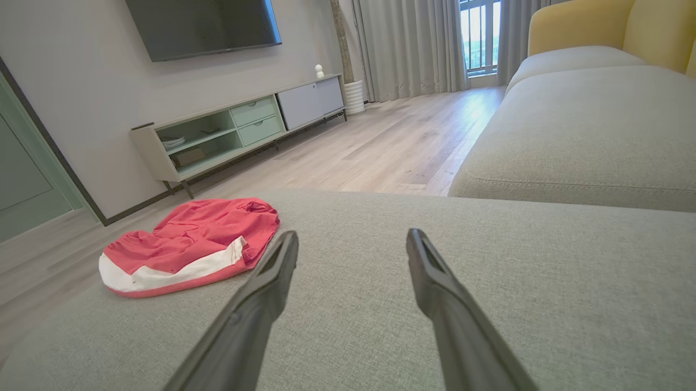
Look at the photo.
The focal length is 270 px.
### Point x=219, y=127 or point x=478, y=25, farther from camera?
Point x=478, y=25.

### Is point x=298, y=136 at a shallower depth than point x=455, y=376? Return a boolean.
False

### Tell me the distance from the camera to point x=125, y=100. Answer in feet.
5.6 feet.

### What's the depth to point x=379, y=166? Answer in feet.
5.3 feet.

